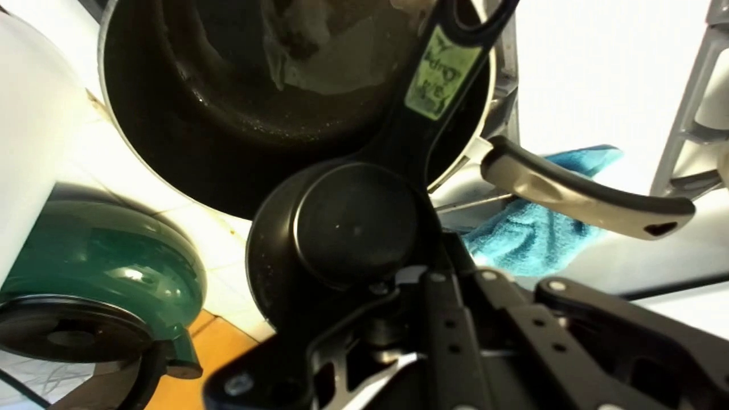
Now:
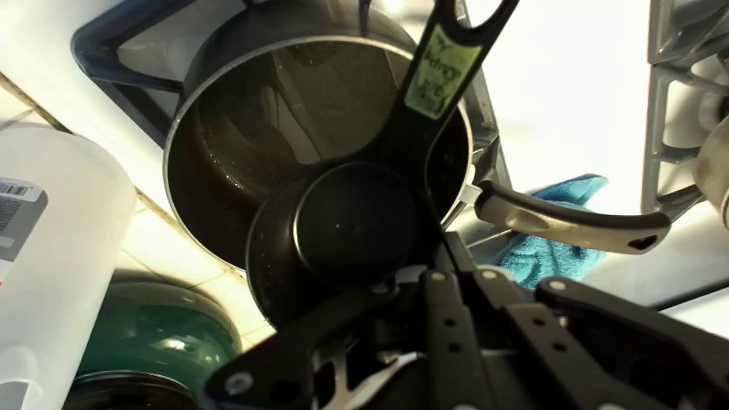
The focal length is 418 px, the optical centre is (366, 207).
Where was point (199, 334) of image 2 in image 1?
[159, 266]
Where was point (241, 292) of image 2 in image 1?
[209, 226]
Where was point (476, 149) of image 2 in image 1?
[492, 98]
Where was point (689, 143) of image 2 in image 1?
[722, 124]
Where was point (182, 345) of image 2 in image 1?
[139, 276]
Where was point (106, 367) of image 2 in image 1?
[52, 289]
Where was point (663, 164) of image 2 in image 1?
[687, 143]
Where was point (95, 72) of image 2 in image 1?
out of view
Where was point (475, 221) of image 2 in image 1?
[475, 179]
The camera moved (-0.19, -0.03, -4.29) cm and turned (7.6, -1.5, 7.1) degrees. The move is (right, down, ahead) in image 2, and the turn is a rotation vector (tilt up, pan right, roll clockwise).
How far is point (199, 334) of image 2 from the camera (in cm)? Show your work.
Same point in image 1: (159, 266)
Lens distortion: small
Corrected for the turn = (159, 266) rotated by (-7.6, 1.5, -7.1) degrees = (179, 348)
Parallax in x = 179 - 199 = -20 px
Pixels from centre = 179 - 366 = -187 px
Depth = (focal length · move right - pixels from centre · move ahead) / parallax = (418 · (-0.19) - (-187) · (-4.29)) / (-20) = (-79.42 - 802.23) / (-20) = -881.65 / (-20) = 44.1 cm
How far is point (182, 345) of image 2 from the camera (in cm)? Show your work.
Same point in image 1: (139, 276)
Lens distortion: small
Corrected for the turn = (139, 276) rotated by (-7.6, 1.5, -7.1) degrees = (159, 361)
Parallax in x = 159 - 182 = -23 px
Pixels from centre = 159 - 366 = -207 px
Depth = (focal length · move right - pixels from centre · move ahead) / parallax = (418 · (-0.19) - (-207) · (-4.29)) / (-23) = (-79.42 - 888.03) / (-23) = -967.45 / (-23) = 42.1 cm
